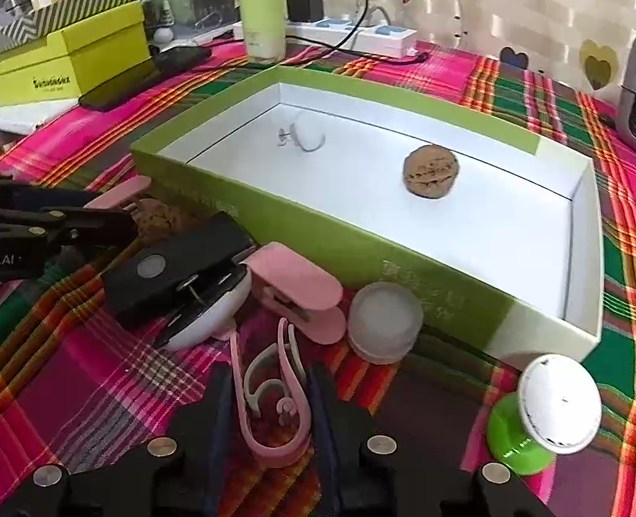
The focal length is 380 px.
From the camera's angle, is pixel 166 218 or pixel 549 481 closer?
pixel 549 481

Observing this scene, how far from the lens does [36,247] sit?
0.11m

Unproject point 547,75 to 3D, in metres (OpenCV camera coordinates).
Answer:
(0.349, -0.270, 0.442)

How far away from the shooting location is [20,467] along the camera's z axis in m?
0.10

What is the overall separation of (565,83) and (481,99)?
26.5cm

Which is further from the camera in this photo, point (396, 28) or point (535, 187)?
point (396, 28)

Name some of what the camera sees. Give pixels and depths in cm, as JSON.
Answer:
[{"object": "pink hook-shaped clip", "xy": [269, 408], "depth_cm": 11.9}, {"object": "green-and-white knob", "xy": [547, 414], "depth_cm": 9.3}, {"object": "black clamp", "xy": [176, 278], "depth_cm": 14.3}, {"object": "small white hook", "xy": [304, 134], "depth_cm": 25.8}, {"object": "white round lid", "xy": [385, 322], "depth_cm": 13.4}, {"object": "walnut", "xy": [431, 171], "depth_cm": 19.4}]

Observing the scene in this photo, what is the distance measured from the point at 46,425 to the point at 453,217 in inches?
8.67

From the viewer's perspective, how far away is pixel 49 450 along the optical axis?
10.7 centimetres

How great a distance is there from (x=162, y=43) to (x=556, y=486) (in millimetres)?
711

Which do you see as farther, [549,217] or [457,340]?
[549,217]

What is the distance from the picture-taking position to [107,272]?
14.6cm

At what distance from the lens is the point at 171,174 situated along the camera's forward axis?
0.600 ft

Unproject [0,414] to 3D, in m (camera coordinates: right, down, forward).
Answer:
(-0.137, 0.068, 0.113)

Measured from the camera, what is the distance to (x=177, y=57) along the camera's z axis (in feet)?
1.27

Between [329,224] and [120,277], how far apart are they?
3.50 inches

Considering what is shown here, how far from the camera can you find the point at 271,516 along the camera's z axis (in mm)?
100

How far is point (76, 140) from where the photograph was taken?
0.29 m
